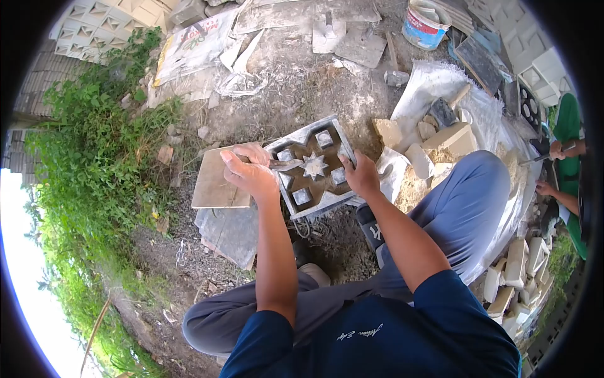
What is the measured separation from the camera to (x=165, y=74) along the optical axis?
0.778 m

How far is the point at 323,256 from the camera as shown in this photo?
67.5cm

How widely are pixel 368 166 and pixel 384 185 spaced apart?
156mm

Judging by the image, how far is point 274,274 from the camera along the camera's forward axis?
0.341 metres

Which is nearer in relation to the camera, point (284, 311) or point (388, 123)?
point (284, 311)

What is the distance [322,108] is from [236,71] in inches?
16.38

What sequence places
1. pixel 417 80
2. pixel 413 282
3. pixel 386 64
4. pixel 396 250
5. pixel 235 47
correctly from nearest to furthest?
pixel 413 282 → pixel 396 250 → pixel 417 80 → pixel 386 64 → pixel 235 47

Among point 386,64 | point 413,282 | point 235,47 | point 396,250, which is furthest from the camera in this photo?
point 235,47

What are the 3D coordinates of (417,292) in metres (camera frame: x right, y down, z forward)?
(0.193, 0.156, 0.239)

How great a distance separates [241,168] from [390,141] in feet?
1.686

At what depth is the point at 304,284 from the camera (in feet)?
1.778

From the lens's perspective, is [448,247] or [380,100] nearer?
[448,247]

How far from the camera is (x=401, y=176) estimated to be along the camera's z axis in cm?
56.2

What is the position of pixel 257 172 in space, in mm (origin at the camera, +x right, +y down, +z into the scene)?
(-60, -34, 284)

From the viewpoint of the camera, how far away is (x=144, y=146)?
72.2cm

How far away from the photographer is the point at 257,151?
1.011 feet

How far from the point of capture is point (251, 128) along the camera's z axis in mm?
699

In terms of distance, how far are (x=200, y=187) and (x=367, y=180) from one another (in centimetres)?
56.3

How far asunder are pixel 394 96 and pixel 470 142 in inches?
12.74

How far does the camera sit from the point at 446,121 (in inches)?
19.74

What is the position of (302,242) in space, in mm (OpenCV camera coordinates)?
(15, 167, 678)

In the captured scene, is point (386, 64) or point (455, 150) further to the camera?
point (386, 64)

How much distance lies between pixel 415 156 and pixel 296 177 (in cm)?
38.9
